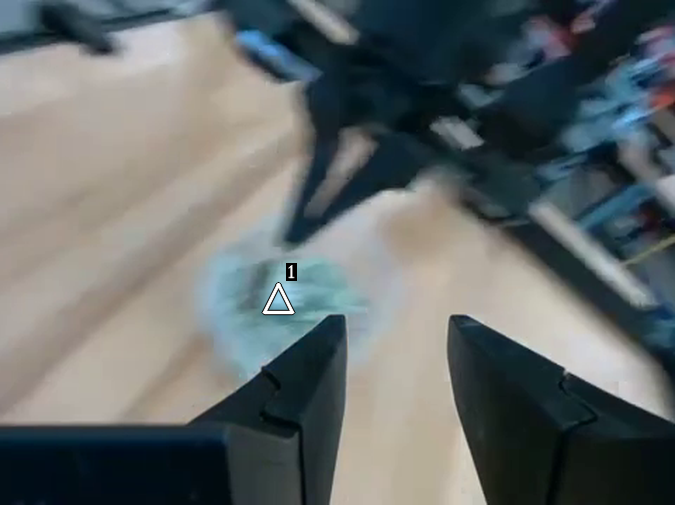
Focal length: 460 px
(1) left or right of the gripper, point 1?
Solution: Left.
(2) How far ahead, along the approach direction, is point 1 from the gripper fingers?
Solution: 18.5 centimeters.
